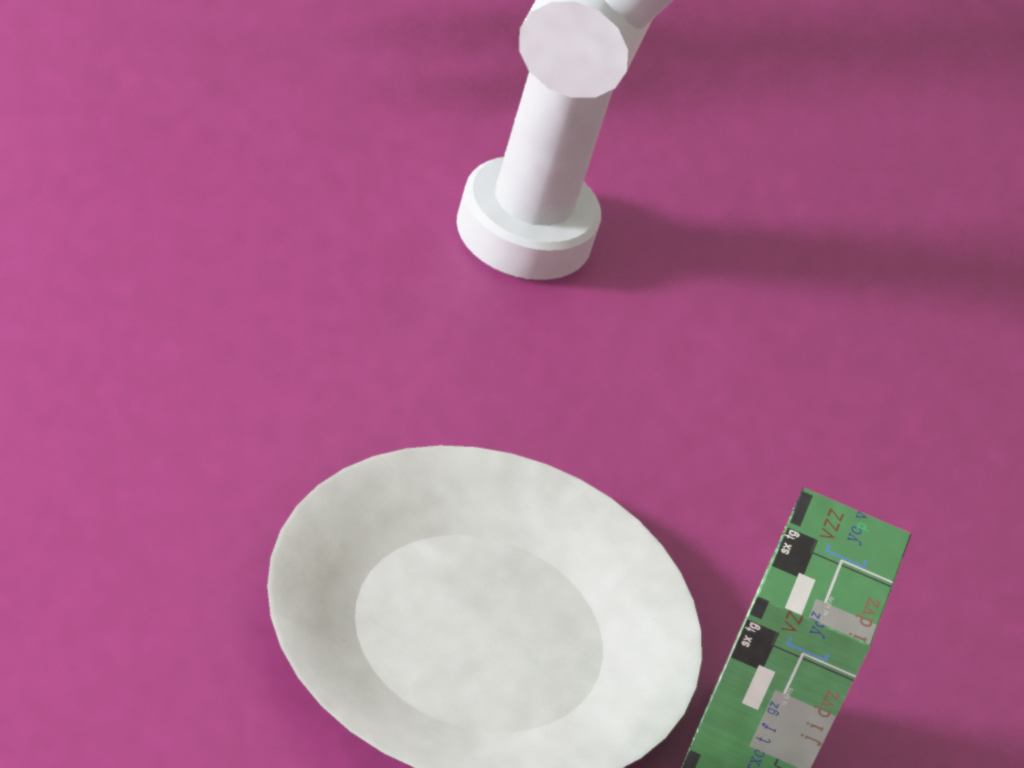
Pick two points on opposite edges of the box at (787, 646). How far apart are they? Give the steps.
Actual size ≈ 6.5 cm
Endpoints: (742, 627), (855, 676)
Size in the image = sqrt((855 - 742)^2 + (676 - 627)^2) = 123 px
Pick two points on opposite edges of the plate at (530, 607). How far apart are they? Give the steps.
Actual size ≈ 25.7 cm
Endpoints: (270, 607), (694, 607)
Size in the image = 694 - 270 = 424 px
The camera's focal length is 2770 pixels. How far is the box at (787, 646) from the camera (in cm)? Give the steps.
Distance from the camera = focal length * actual size / size in the image = 2770 * 6.5 / 123 = 146.4 cm
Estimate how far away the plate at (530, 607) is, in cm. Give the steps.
Distance from the camera = focal length * actual size / size in the image = 2770 * 25.7 / 424 = 167.9 cm
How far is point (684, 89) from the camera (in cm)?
205.8
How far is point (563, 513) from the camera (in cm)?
170.1
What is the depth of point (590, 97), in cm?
176.1
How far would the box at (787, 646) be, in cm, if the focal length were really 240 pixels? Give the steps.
Distance from the camera = focal length * actual size / size in the image = 240 * 6.5 / 123 = 12.7 cm
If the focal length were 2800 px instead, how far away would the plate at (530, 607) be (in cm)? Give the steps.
Distance from the camera = focal length * actual size / size in the image = 2800 * 25.7 / 424 = 169.7 cm
